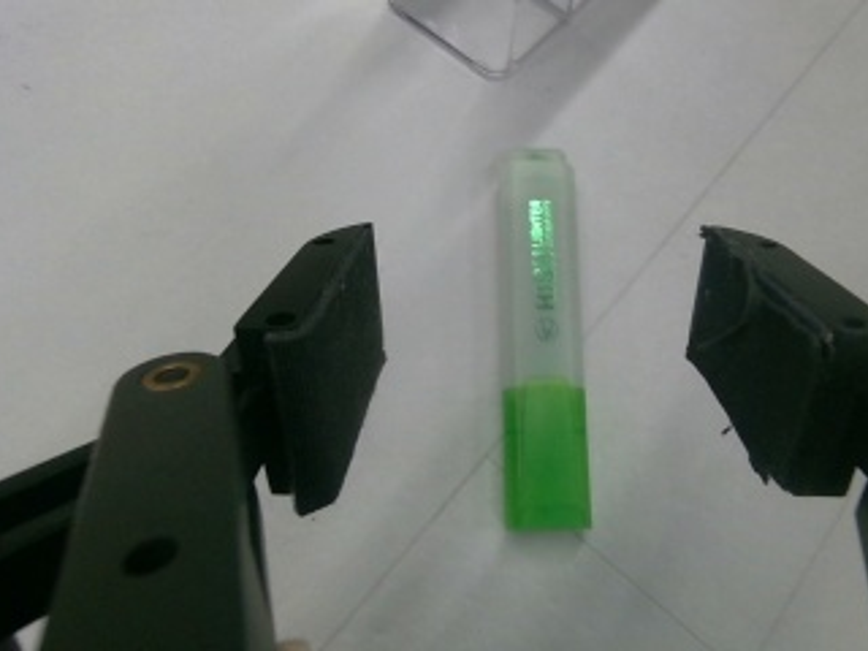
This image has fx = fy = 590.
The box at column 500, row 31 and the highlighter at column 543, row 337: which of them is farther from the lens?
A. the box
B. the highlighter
A
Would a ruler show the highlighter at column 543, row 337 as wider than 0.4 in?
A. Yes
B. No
A
